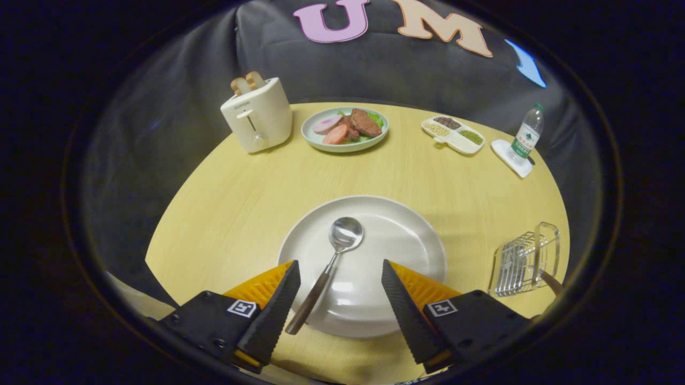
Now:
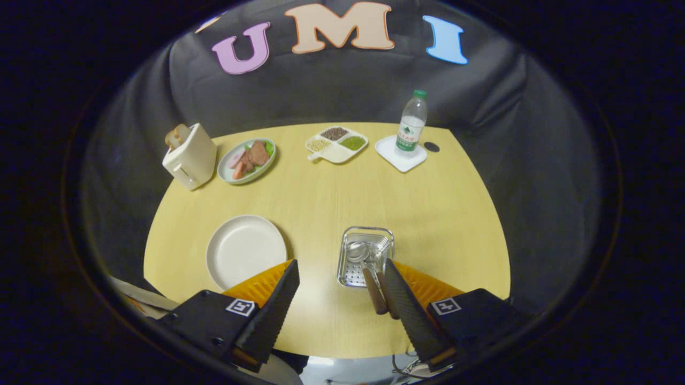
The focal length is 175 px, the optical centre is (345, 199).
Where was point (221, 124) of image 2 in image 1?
[293, 91]
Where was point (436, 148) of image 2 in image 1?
[533, 161]
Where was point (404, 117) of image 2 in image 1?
[524, 123]
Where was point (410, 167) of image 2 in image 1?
[525, 173]
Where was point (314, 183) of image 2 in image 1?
[446, 169]
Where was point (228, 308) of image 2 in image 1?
on the gripper
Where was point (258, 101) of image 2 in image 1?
[352, 73]
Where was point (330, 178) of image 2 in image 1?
[463, 168]
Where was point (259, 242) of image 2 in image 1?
[380, 239]
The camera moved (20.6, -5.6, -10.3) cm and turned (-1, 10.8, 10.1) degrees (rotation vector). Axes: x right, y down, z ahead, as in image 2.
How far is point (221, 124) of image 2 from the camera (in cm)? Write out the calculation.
Match in image 1: (293, 91)
Lens distortion: too large to triangulate
Depth ≈ 63.8 cm
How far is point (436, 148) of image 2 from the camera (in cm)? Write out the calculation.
Match in image 1: (533, 161)
Lens distortion: too large to triangulate
Depth ≈ 49.6 cm
